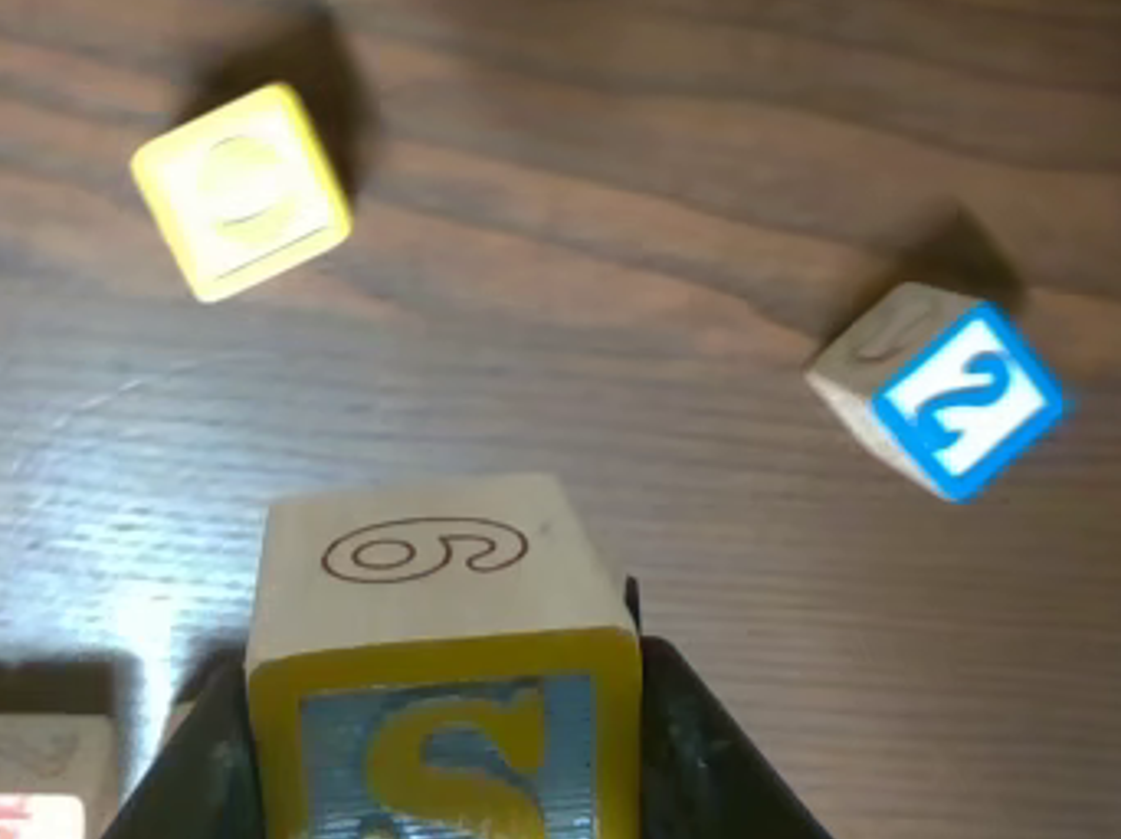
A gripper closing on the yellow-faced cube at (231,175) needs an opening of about 0.032 m.
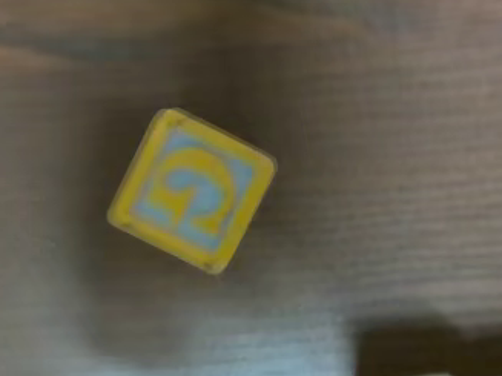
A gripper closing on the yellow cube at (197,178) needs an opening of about 0.031 m.
